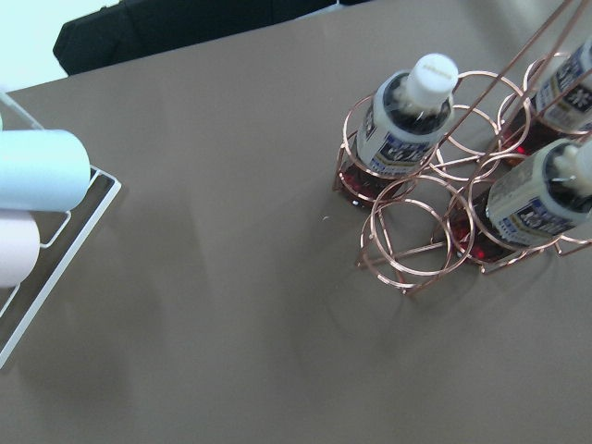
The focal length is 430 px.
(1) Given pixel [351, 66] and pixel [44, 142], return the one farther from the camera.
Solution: Pixel [351, 66], I'd say.
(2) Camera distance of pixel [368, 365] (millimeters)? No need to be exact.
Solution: 430 mm or so.
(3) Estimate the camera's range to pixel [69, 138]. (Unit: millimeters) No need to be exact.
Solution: About 347 mm from the camera.
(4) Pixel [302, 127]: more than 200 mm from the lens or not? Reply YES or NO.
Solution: YES
